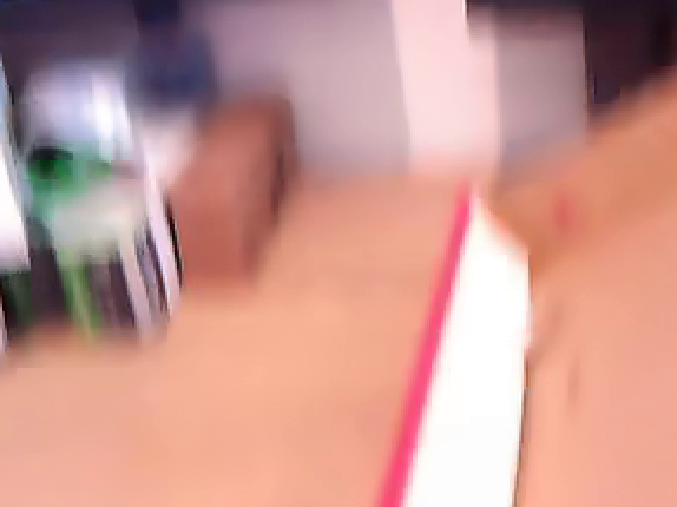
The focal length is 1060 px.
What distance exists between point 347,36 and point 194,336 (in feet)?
0.708

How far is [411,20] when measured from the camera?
0.604 m

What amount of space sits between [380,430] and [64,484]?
0.112 m

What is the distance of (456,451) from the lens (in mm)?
328

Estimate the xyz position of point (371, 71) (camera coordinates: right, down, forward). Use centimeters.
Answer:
(2.0, -10.2, 61.9)

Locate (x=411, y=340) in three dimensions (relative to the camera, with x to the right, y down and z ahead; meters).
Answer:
(0.031, 0.037, 0.455)

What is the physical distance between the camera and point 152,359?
46.8 cm

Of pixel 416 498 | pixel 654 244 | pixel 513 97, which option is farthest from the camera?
pixel 513 97

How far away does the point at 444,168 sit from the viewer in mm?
638

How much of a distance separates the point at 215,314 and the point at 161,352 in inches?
1.45

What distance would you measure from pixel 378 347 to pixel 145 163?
14.0cm

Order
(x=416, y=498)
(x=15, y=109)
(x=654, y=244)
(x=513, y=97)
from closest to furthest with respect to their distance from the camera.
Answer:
(x=416, y=498)
(x=654, y=244)
(x=15, y=109)
(x=513, y=97)

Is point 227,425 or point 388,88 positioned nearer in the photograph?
point 227,425

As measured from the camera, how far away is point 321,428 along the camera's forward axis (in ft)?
1.316

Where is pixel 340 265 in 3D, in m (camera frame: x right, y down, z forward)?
(0.001, 0.006, 0.534)

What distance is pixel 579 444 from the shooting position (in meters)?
0.313

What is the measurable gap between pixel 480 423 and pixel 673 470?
0.270ft

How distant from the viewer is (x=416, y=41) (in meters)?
0.608

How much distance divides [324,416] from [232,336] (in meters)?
0.085

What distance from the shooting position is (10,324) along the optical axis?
480 millimetres

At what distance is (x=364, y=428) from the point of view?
0.397 m

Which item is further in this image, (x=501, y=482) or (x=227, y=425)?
(x=227, y=425)
